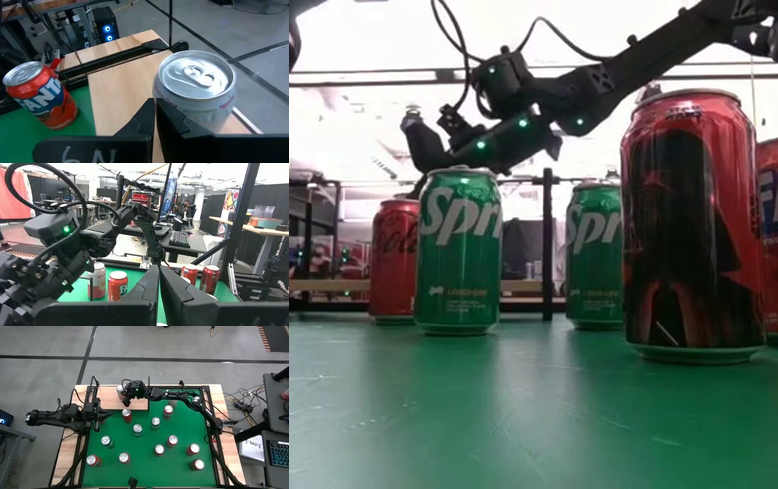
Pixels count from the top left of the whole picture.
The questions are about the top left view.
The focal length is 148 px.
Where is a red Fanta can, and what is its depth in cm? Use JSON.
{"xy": [39, 94], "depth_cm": 21.2}
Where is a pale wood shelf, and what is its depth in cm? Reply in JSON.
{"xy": [117, 72], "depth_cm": 30.9}
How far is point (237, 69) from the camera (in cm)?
145.5
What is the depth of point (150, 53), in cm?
41.1
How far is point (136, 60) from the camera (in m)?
0.33
